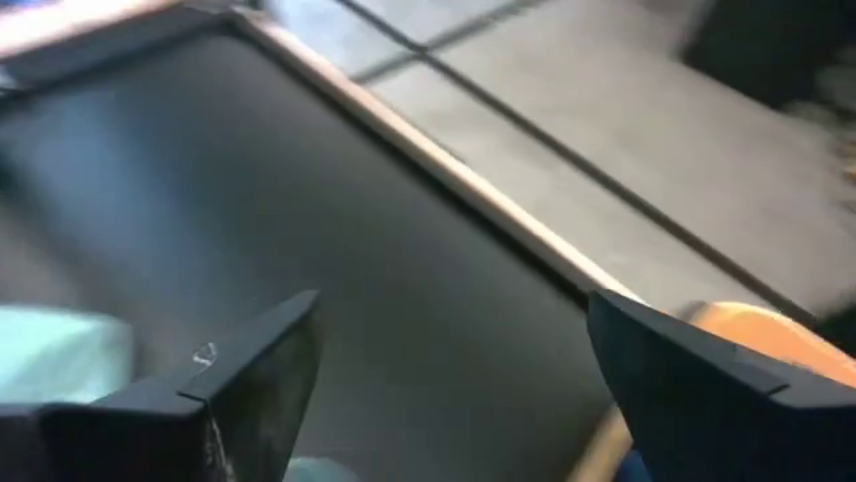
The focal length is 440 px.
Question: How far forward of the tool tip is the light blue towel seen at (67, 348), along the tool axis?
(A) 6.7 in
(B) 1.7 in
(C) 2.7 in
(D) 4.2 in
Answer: (A)

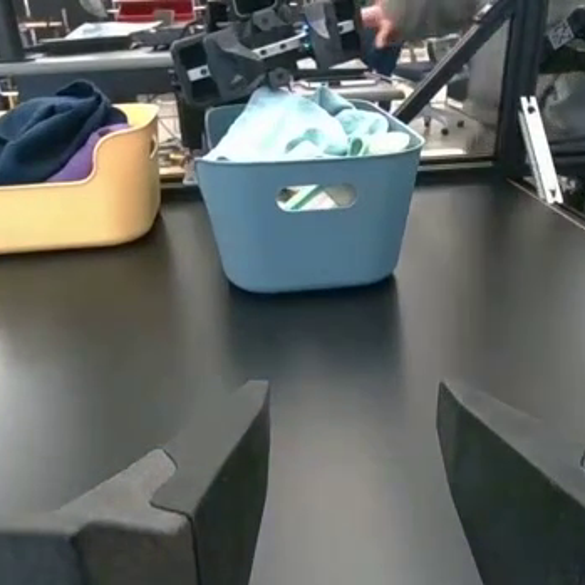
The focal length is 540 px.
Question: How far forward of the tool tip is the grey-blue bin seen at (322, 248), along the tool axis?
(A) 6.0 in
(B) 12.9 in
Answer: (B)

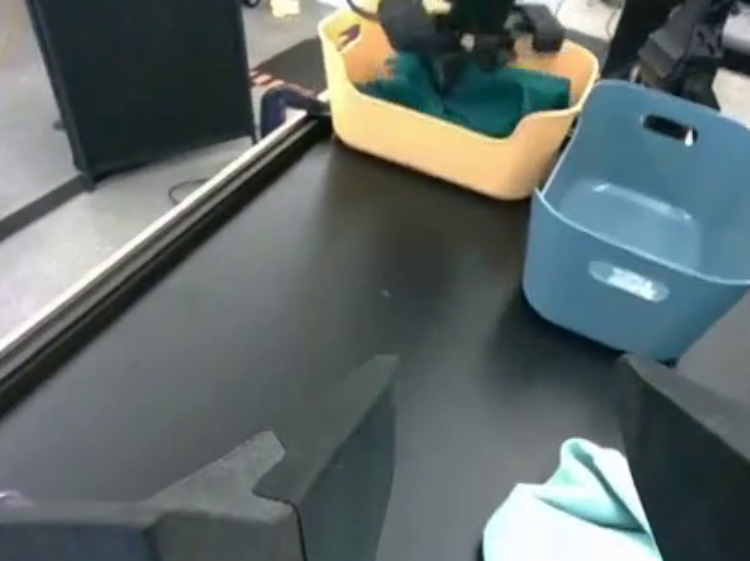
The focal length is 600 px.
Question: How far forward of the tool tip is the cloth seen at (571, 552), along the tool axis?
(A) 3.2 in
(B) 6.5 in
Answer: (B)

